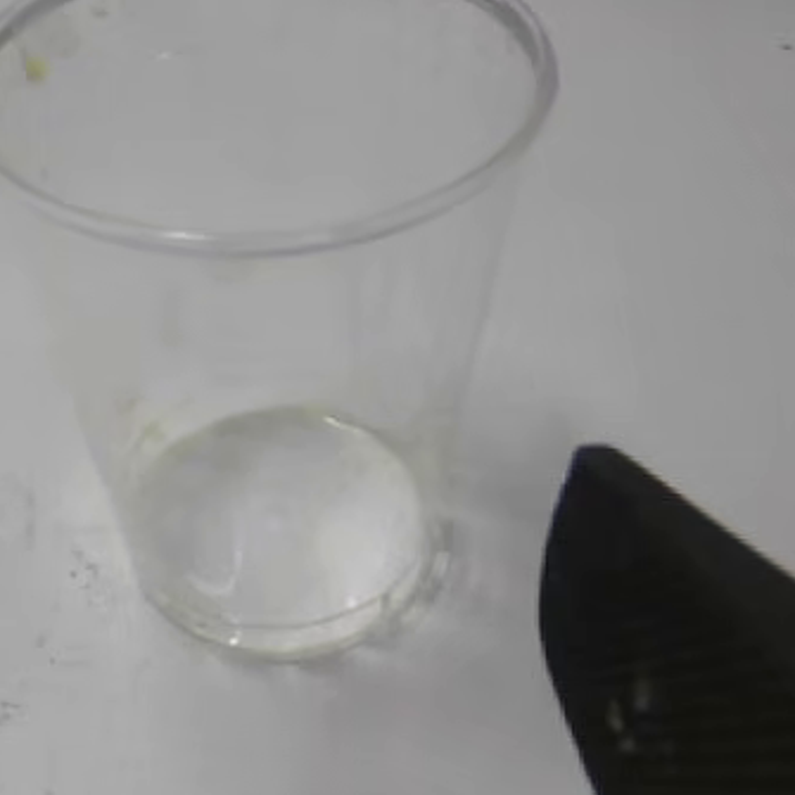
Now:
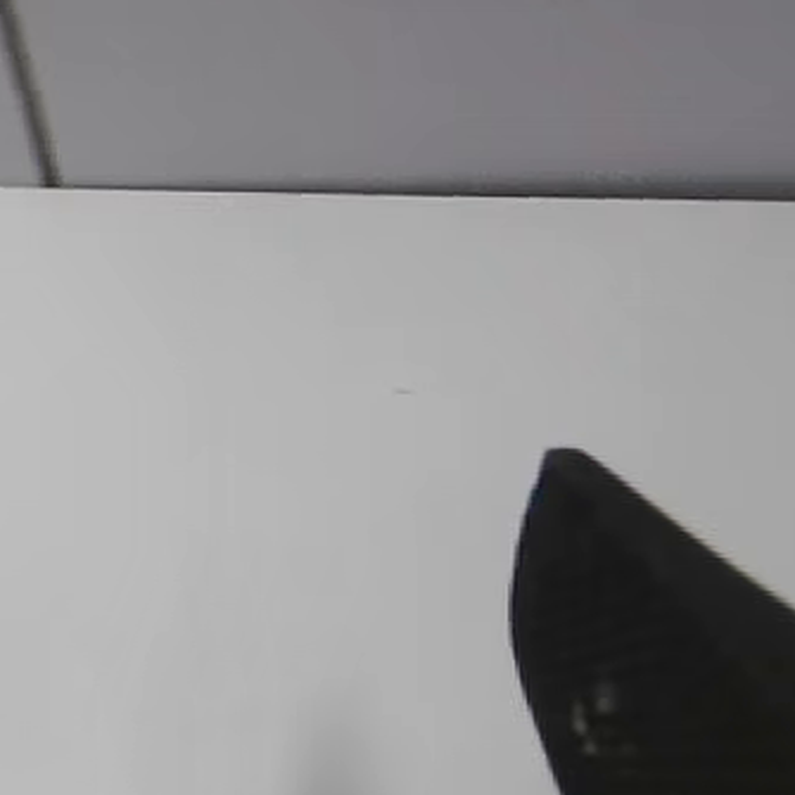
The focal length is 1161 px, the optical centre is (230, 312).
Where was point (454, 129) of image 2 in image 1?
out of view
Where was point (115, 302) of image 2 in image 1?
out of view
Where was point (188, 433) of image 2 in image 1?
[570, 54]
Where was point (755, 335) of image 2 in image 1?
out of view
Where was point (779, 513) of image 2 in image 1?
out of view
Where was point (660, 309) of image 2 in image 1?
out of view
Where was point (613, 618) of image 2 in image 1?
on the gripper
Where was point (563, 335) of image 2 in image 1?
out of view
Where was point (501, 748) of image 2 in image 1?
out of view
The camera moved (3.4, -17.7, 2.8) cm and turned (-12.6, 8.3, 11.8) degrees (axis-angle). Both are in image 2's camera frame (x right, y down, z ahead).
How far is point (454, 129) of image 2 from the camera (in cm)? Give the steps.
Match in image 1: out of view, so can't triangulate
Depth: about 29.0 cm
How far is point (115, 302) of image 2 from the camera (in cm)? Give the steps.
Match in image 1: out of view, so can't triangulate
Depth: about 29.2 cm
